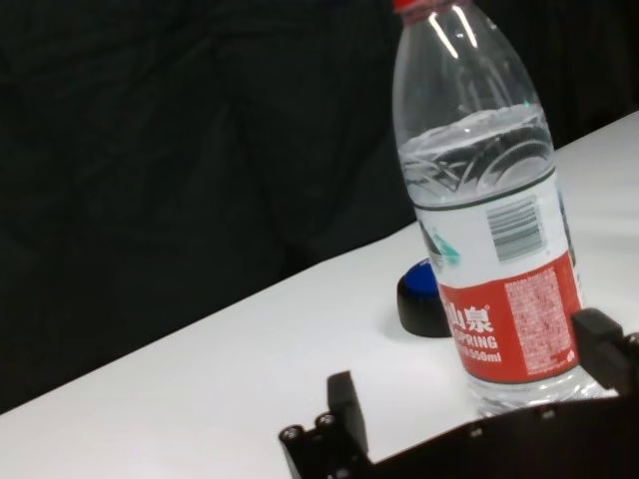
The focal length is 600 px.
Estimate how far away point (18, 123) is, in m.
0.48
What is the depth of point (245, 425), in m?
0.39
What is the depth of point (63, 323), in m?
0.55
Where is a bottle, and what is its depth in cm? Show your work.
Location: (473, 135)
Edge pixels: (416, 213), (557, 186)
Size in the image = √((557 - 416)² + (213 - 186)²) = 144 px
Real size ≈ 6.0 cm
Distance = focal length × real size / size in the image = 600 × 6.0 / 144 = 25.0 cm
